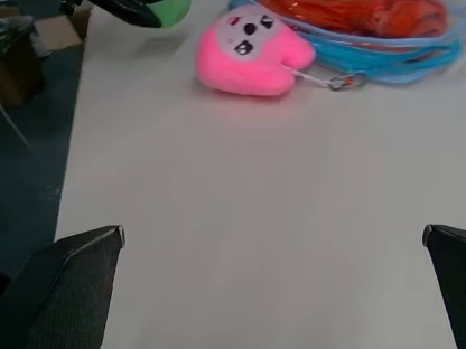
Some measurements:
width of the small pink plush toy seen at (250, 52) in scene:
8.5 cm
